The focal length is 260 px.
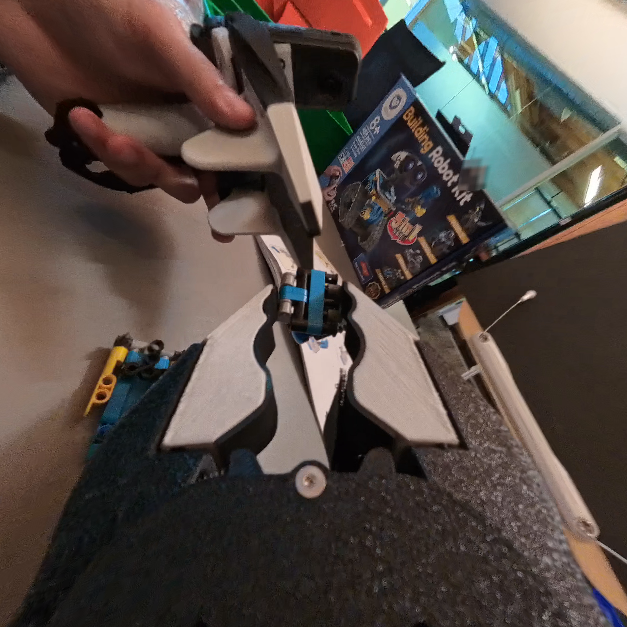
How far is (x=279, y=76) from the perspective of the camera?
127mm

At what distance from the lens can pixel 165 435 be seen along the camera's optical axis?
0.064 m

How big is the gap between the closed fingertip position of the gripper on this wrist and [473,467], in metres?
0.113

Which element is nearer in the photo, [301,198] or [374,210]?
[301,198]

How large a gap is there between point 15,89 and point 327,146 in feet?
1.532

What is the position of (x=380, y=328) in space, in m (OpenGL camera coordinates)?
(0.025, -0.006, -0.100)

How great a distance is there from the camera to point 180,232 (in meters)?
0.242

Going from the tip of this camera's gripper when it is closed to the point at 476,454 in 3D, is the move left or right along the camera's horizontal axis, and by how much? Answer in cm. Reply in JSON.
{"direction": "right", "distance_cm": 3.8}

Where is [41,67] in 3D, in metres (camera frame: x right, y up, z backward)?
(-0.141, 0.127, -0.136)

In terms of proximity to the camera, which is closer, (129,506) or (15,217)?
(129,506)

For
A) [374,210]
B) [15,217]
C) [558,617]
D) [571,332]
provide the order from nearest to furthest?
[558,617], [15,217], [571,332], [374,210]

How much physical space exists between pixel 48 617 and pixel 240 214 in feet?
0.574

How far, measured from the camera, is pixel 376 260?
0.460 m

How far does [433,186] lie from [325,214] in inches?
7.98

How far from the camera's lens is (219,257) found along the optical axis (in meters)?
0.262

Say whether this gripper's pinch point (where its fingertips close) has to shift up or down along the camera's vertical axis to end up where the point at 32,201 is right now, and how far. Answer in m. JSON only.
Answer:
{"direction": "up", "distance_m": 0.056}

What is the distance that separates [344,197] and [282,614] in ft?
1.822

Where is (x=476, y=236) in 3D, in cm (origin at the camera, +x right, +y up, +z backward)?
(21.6, 10.2, -34.8)

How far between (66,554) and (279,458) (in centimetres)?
17.7

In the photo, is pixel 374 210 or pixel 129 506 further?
pixel 374 210

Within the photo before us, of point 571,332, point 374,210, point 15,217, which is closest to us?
point 15,217

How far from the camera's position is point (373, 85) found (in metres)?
1.097

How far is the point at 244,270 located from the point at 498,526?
0.883 ft

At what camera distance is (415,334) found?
0.565 meters

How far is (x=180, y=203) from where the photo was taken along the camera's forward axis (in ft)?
0.847

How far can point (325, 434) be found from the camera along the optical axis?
0.818 ft

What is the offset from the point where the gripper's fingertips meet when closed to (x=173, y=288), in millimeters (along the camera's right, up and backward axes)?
(-111, 5, -58)
